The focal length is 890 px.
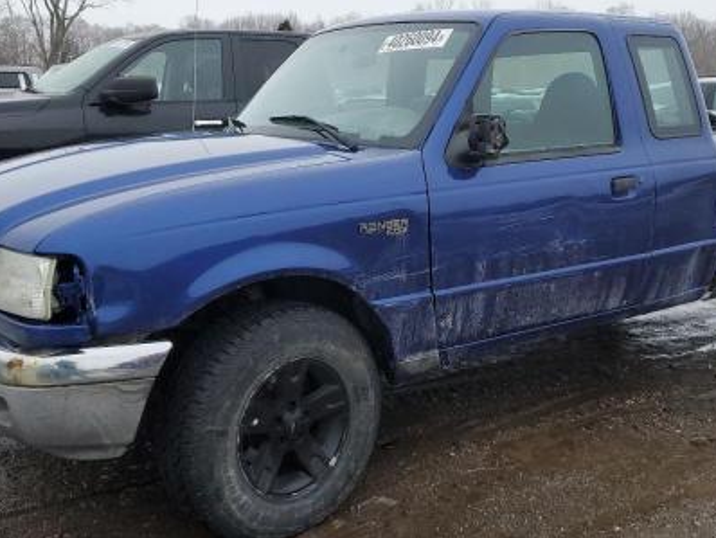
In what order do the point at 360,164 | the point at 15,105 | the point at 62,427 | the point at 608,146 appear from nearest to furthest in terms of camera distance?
the point at 62,427 < the point at 360,164 < the point at 608,146 < the point at 15,105

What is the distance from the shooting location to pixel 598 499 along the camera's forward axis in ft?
11.7

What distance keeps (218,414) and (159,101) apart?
15.0ft

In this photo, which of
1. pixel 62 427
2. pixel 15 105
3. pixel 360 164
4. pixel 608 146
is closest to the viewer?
pixel 62 427

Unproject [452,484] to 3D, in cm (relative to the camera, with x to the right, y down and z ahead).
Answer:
(40, 90, 372)

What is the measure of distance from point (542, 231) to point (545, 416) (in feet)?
3.82

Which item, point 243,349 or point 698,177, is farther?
point 698,177

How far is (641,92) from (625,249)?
0.80 metres

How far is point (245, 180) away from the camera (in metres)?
3.15

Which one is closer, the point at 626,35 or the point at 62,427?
the point at 62,427

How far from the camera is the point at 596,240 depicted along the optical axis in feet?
12.9

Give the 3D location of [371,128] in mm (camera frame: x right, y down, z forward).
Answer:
(58, -587, 3749)

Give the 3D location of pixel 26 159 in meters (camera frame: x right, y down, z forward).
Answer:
(-1.39, -0.46, 3.83)

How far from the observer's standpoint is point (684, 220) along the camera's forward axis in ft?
14.2

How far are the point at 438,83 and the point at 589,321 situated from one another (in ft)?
4.31

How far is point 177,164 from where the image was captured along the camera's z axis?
3362mm

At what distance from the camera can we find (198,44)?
23.8 feet

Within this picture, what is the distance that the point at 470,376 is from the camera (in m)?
5.05

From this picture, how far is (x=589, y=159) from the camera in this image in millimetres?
3971

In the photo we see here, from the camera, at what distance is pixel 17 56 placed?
209ft

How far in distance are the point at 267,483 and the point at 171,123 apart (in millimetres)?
4414

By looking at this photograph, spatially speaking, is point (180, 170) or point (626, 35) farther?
point (626, 35)

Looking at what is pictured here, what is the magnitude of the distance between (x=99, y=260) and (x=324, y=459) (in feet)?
3.75
